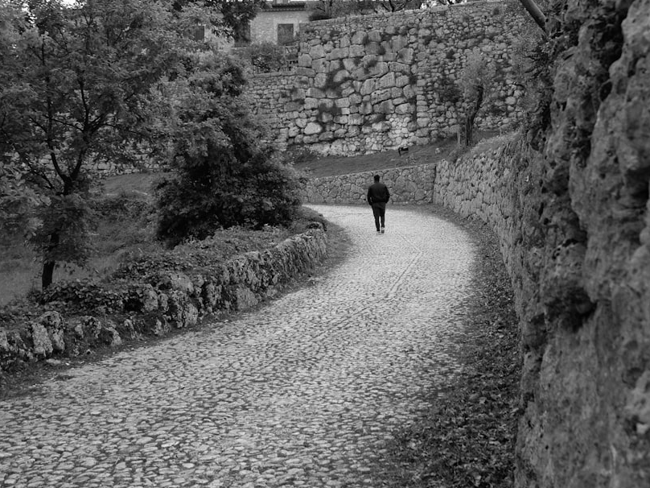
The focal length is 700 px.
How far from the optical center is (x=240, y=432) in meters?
6.08

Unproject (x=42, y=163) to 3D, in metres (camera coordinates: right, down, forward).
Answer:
(-4.77, -1.36, 11.74)

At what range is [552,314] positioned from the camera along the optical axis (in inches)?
124

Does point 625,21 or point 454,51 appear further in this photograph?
point 454,51

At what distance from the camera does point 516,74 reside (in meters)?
32.5

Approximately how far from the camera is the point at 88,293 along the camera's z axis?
9369 mm

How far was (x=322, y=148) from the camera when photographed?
126ft

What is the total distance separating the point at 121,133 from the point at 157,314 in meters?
3.49

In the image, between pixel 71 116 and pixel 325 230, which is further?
pixel 325 230

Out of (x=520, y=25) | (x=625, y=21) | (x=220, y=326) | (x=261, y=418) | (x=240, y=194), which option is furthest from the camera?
(x=520, y=25)

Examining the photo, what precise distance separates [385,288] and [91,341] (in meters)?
5.46

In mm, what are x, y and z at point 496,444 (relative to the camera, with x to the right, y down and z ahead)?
(1316, 1532, 5333)

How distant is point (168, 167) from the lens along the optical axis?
16941mm

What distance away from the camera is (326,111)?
126 ft

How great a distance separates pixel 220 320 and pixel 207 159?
6.88 metres

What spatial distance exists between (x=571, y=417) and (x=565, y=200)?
1.05 metres

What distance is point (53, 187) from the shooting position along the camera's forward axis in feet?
37.3

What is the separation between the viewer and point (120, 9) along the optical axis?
10.7 meters

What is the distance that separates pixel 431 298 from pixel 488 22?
2917 cm

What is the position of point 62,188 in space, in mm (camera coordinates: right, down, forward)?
(-4368, -929, 11585)

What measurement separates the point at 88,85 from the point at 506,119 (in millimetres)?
28142

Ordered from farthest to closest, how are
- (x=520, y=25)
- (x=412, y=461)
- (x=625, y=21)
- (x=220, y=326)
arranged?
(x=520, y=25)
(x=220, y=326)
(x=412, y=461)
(x=625, y=21)
